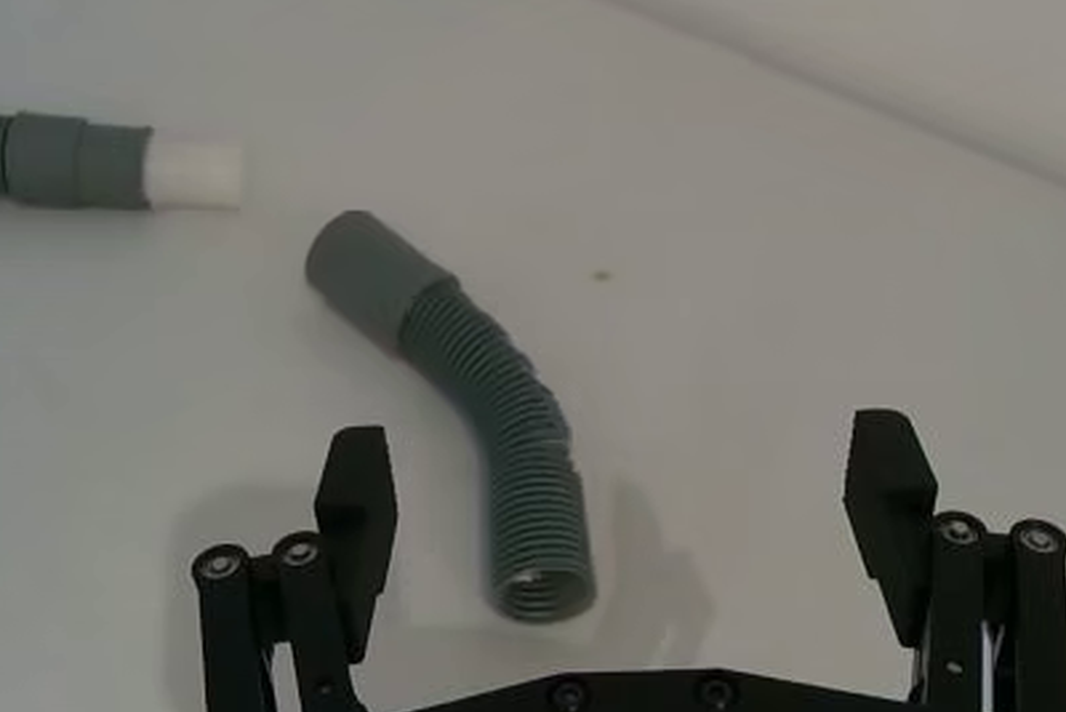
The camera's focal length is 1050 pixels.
<question>open gripper how much for the smooth grey cuff located at (59, 161)?</question>
<answer>0.9 inches</answer>
<question>What is the maximum extent of the smooth grey cuff located at (59, 161)?</question>
<answer>1.4 inches</answer>
<question>How far is the smooth grey cuff located at (59, 161) from me, looking through this camera?</question>
<answer>11.4 inches</answer>
